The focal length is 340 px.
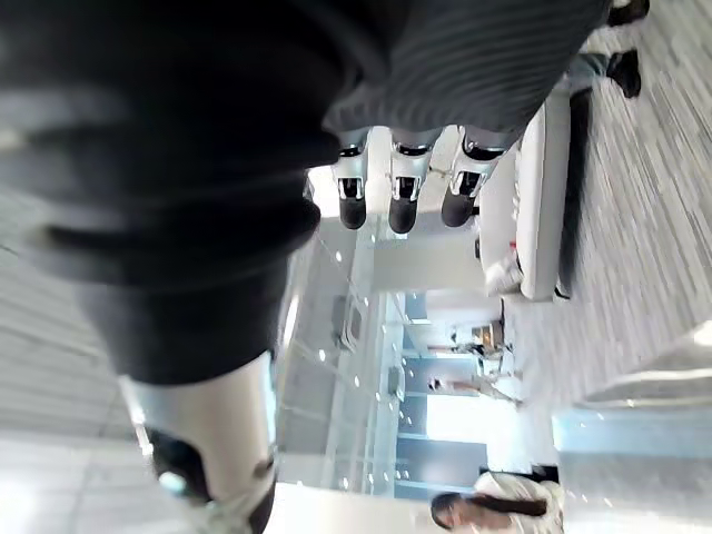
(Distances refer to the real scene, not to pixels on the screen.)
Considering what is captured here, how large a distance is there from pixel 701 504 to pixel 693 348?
0.11 meters

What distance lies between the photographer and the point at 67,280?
0.05 metres

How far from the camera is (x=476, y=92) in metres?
0.08

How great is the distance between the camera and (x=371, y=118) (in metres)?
0.08

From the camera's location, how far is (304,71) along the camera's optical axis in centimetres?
5.0

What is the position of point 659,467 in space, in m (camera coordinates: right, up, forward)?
(0.282, -0.170, 0.298)

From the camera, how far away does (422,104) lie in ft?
0.26

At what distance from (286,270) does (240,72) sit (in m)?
0.03

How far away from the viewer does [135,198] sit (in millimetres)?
47

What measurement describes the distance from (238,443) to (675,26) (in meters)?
0.40

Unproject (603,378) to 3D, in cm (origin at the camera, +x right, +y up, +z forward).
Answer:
(33.9, -13.1, 44.4)

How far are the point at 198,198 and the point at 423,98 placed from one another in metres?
0.06

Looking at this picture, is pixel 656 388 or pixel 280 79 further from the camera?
pixel 656 388

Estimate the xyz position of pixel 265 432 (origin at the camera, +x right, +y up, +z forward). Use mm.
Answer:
(-18, -34, 75)

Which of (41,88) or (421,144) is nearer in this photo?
(41,88)

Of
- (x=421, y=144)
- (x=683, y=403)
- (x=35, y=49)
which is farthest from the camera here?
(x=683, y=403)

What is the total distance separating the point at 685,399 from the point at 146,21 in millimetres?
387

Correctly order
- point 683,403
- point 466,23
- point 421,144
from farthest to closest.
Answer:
point 683,403 > point 421,144 > point 466,23

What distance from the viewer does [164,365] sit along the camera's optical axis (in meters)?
0.06

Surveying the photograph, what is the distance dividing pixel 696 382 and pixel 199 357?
35.0cm

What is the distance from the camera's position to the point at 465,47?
6.4cm

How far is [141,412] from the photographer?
0.215ft

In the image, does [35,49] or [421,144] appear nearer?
[35,49]
